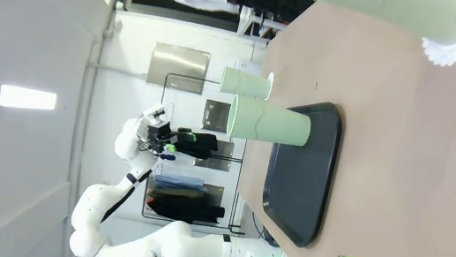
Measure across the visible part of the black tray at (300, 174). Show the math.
Actual size ≈ 26.4 cm
Opposite edges: (285, 233), (317, 104)
Size in pixels = √((317 - 285)² + (233 - 104)²) = 133 px
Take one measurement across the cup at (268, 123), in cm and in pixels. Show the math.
Actual size ≈ 7.3 cm
Opposite edges: (266, 140), (272, 104)
Size in pixels = √((272 - 266)² + (140 - 104)²) = 36 px
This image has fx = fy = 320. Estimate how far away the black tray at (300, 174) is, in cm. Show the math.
Depth = focal length × actual size / size in pixels = 320 × 26.4 / 133 = 63.5 cm
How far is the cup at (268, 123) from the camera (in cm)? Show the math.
Depth = focal length × actual size / size in pixels = 320 × 7.3 / 36 = 64.9 cm
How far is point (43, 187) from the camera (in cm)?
311.1
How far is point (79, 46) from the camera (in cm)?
331.7
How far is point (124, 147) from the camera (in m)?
1.10
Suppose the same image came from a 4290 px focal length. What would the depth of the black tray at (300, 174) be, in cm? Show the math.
Depth = focal length × actual size / size in pixels = 4290 × 26.4 / 133 = 851.5 cm
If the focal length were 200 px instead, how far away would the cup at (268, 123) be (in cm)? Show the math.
Depth = focal length × actual size / size in pixels = 200 × 7.3 / 36 = 40.6 cm
